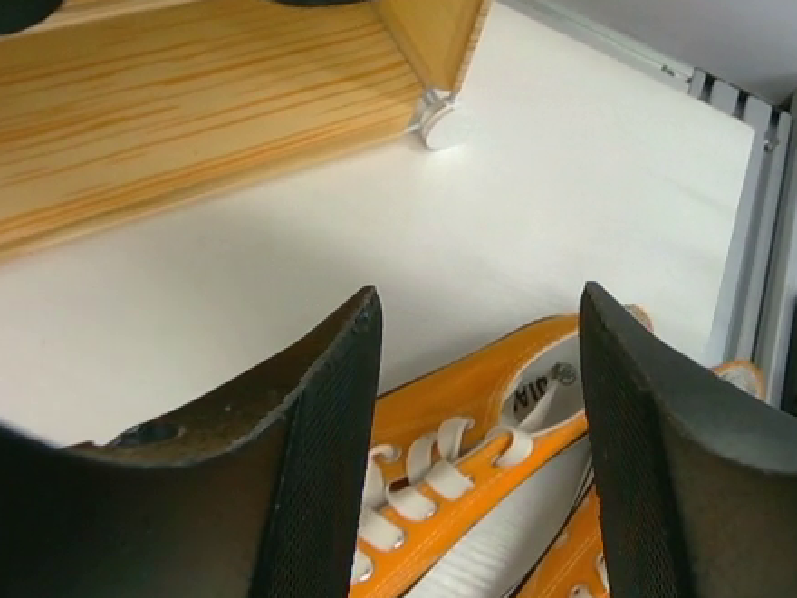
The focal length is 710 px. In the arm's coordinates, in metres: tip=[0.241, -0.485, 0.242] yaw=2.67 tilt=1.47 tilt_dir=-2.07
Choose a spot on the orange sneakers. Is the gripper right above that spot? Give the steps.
Orange sneakers: pixel (457, 453)
Spot straight below the gripper: (383, 481)
Error right in the picture ≈ 0.028 m
Error up in the picture ≈ 0.009 m
Picture right, in the arm's axes = (cos(yaw), sin(yaw)) = (cos(2.67), sin(2.67)) = (-0.891, 0.454)
Picture up, in the arm's axes = (-sin(yaw), cos(yaw)) = (-0.454, -0.891)
Move = error right × picture right + error up × picture up = 0.028 × (-0.891, 0.454) + 0.009 × (-0.454, -0.891) = (-0.029, 0.005) m
Target = tip + move = (0.241, -0.485) + (-0.029, 0.005) = (0.212, -0.480) m
Distance to move = √((-0.029)² + 0.005²) = 0.029 m
Lined up (within 0.02 m)? 0.029 ≥ 0.02, so no
